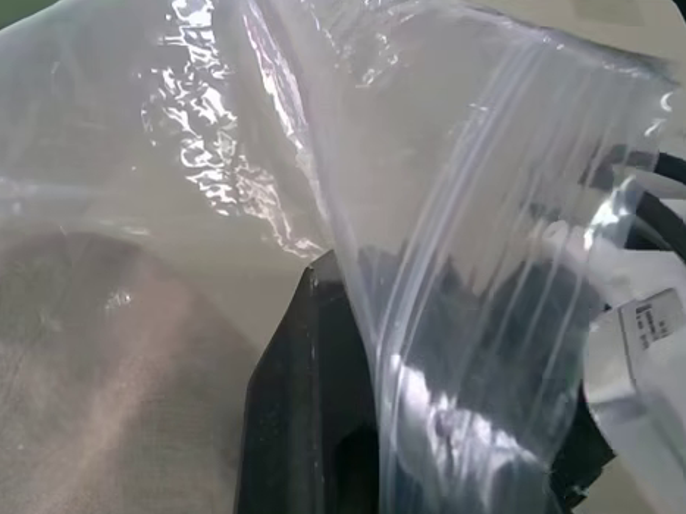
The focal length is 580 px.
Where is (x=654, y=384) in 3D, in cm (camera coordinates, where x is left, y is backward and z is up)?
(-4.8, -9.3, -2.0)

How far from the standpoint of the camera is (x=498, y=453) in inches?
2.75

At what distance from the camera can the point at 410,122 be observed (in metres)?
0.12

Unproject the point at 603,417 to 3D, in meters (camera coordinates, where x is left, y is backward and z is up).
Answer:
(-0.041, -0.095, -0.026)

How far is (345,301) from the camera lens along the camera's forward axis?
0.07 meters

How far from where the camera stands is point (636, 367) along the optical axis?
95 millimetres

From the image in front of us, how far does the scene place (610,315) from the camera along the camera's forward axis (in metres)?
0.10

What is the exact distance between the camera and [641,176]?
0.332ft

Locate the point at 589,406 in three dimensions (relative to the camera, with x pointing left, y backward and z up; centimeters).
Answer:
(-4.0, -9.7, -2.4)

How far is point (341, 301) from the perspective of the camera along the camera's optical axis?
72mm

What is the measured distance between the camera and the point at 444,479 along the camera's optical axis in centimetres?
6.7

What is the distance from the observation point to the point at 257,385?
0.224 ft
